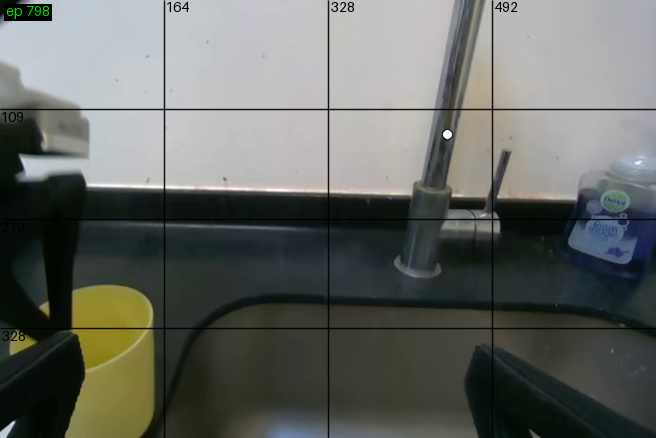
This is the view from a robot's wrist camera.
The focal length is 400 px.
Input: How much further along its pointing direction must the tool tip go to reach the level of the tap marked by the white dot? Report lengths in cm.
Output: Approximately 28.3 cm
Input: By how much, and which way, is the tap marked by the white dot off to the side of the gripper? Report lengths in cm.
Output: Right: 14.7 cm
